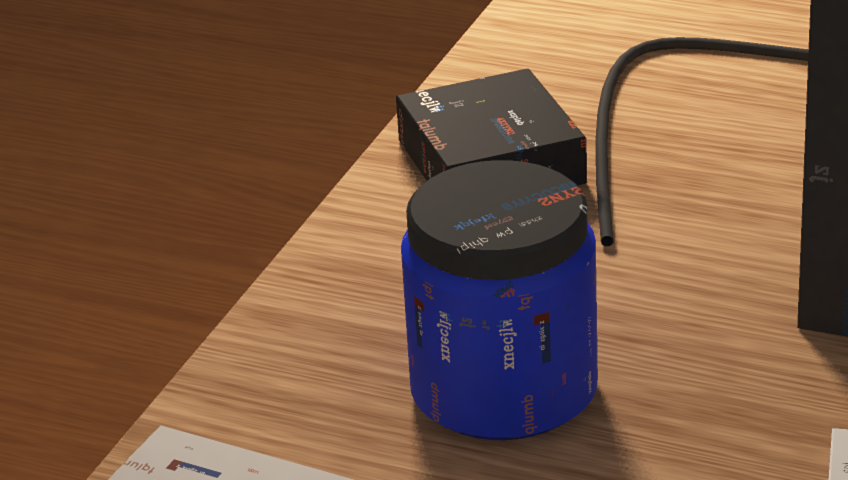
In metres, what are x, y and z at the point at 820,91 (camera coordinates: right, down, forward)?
(0.171, -0.064, 1.006)

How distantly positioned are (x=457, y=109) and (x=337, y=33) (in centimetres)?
195.1

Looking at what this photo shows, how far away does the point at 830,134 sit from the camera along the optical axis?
39.96 inches

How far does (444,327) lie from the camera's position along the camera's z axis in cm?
98.5

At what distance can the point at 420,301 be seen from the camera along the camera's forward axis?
99.0 cm

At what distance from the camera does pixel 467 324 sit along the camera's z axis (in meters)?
0.978

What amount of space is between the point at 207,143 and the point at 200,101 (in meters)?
0.111

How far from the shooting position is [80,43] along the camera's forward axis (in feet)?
10.363

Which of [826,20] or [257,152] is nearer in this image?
[826,20]

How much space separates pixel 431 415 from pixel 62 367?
154.4 centimetres

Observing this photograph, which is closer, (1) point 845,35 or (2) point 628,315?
(1) point 845,35

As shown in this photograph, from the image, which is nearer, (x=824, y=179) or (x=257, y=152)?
(x=824, y=179)

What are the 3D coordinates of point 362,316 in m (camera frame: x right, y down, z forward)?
(-0.029, 0.036, 1.102)

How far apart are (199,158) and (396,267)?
1.765 meters

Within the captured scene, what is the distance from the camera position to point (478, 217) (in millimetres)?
984

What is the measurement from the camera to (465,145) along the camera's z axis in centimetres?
117.7

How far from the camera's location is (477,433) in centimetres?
100.8
